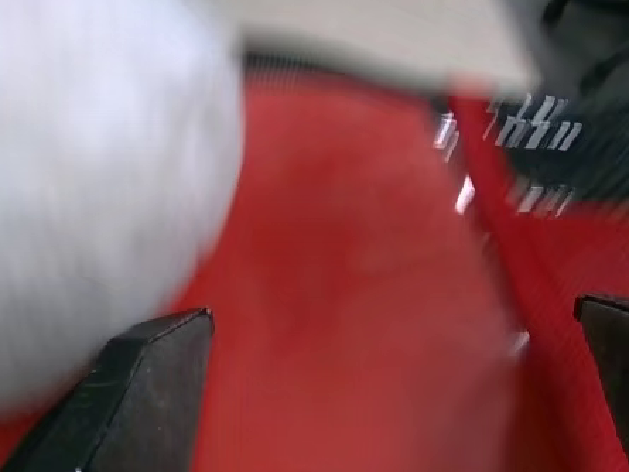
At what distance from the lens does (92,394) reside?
0.225ft

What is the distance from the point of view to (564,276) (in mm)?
130

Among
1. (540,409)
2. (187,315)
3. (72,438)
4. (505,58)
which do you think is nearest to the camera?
(72,438)

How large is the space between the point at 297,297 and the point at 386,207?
36 millimetres

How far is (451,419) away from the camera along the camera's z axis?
11.2cm

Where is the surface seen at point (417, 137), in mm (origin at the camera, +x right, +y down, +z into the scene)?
(30, -28, 160)

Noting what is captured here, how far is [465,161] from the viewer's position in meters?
0.154

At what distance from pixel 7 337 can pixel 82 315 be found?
0.40 inches

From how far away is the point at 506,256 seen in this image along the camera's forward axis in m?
0.135

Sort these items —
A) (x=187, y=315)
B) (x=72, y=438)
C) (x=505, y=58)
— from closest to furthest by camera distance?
(x=72, y=438)
(x=187, y=315)
(x=505, y=58)

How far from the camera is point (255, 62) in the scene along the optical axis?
17.2 centimetres

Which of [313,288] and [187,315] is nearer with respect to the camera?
[187,315]

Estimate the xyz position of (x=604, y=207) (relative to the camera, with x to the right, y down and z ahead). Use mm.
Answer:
(74, -7, 138)

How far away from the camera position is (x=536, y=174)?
0.481 feet

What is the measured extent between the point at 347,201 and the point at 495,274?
40mm

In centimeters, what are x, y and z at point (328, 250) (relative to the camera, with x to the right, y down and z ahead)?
(0.3, 0.3, 12.7)

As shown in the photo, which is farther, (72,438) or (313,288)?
(313,288)

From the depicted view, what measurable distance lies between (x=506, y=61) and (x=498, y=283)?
0.299 ft

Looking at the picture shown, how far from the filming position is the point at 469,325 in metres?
0.125

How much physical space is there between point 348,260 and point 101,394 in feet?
0.230

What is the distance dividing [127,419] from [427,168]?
0.108m

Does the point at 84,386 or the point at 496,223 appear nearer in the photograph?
the point at 84,386

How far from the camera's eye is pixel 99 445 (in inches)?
2.42
